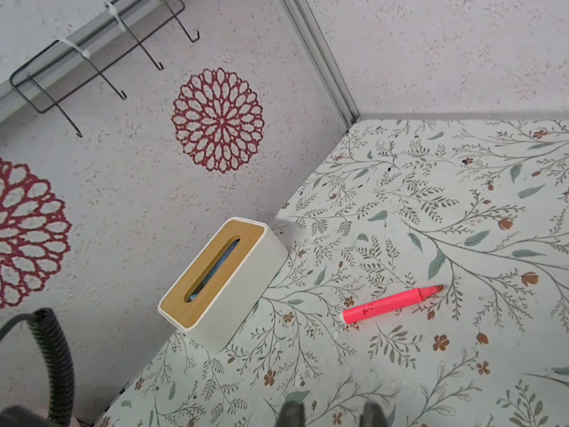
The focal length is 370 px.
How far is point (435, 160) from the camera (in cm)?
55.3
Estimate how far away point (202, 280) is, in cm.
54.8
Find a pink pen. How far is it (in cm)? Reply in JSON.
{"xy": [392, 302], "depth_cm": 40.8}
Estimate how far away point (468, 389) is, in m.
0.322
